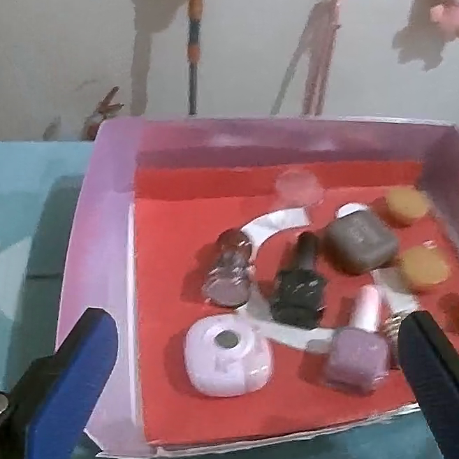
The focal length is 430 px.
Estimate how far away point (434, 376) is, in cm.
8.7
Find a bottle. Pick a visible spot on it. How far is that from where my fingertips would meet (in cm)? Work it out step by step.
Where the fingertips would meet: at (253, 312), depth ~ 13.1 cm
Bottle: at (299, 290), depth ~ 26.5 cm
Ahead = object depth - fingertip depth = 26.5 - 13.1 = 13.4 cm
Right of the fingertips ~ 2.8 cm
Down from the fingertips ~ 2.1 cm
Distance = sqrt(ahead**2 + right**2 + down**2) = sqrt(13.4**2 + 2.8**2 + 2.1**2) = 13.8 cm
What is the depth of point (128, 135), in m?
0.316
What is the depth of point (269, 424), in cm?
21.0
